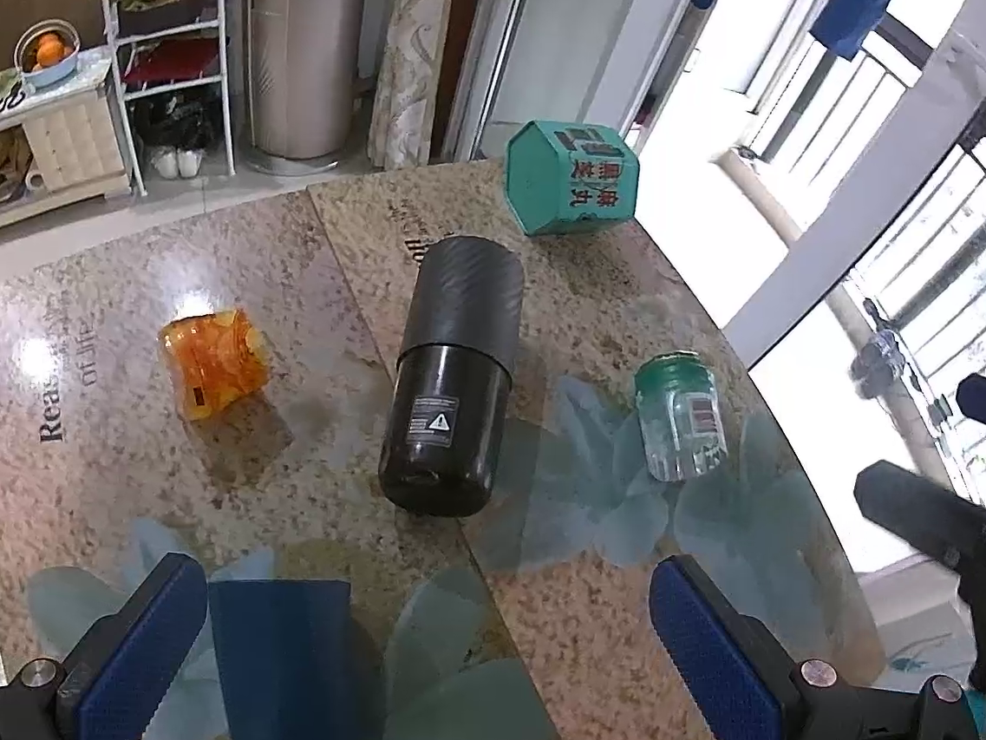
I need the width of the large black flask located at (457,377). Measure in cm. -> 7.0 centimeters
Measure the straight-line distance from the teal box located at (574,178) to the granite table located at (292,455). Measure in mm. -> 306 millimeters
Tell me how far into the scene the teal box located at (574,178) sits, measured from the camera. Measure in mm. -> 397 millimeters
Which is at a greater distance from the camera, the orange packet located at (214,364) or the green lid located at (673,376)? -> the green lid
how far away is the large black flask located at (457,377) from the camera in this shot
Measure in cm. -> 29.5 centimeters
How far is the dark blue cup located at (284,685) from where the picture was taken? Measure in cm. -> 21.1 centimeters
